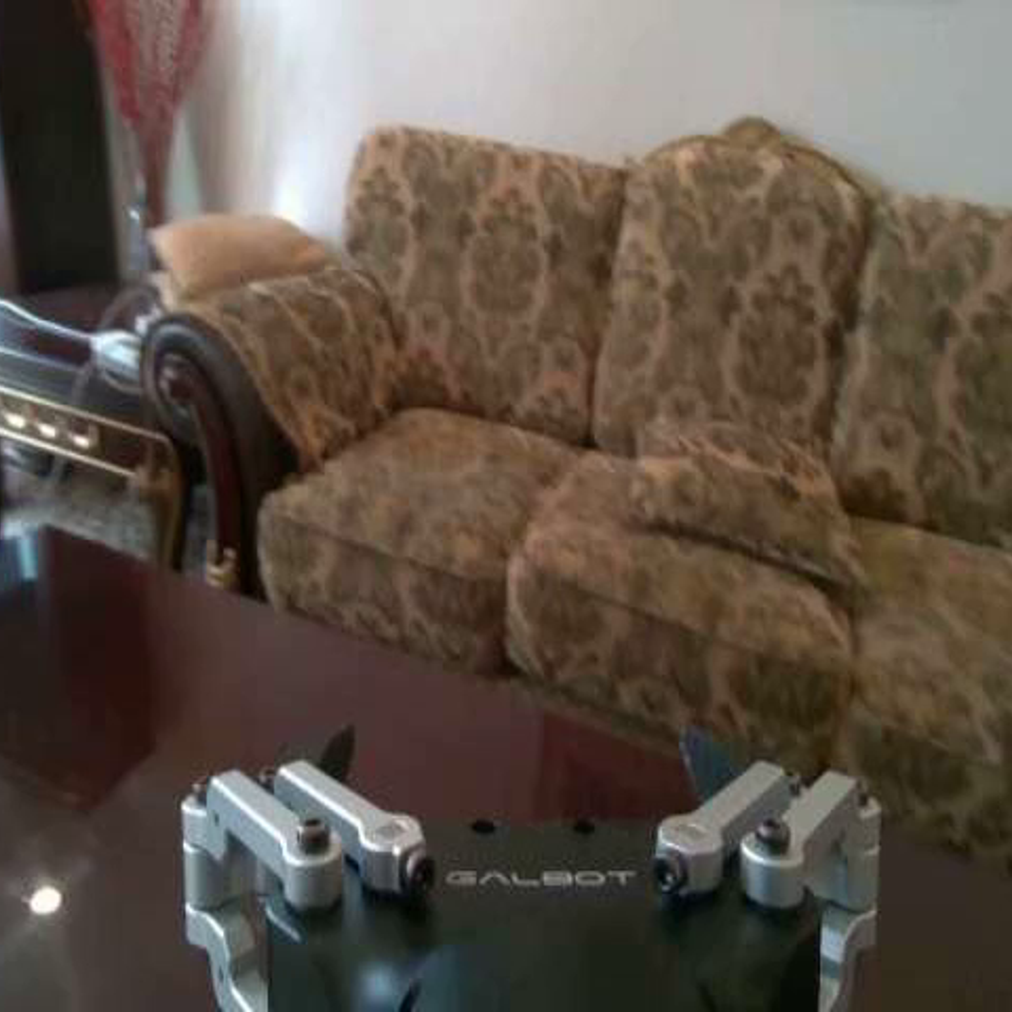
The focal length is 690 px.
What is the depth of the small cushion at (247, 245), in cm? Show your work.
True size ≈ 39.3 cm
Edge pixels: (163, 265), (304, 232)
Size in pixels = √((304 - 163)² + (265 - 232)²) = 145 px
Depth = focal length × true size / size in pixels = 690 × 39.3 / 145 = 187.0 cm
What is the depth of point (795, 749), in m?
1.080
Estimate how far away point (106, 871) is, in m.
0.595
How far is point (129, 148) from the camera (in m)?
2.146
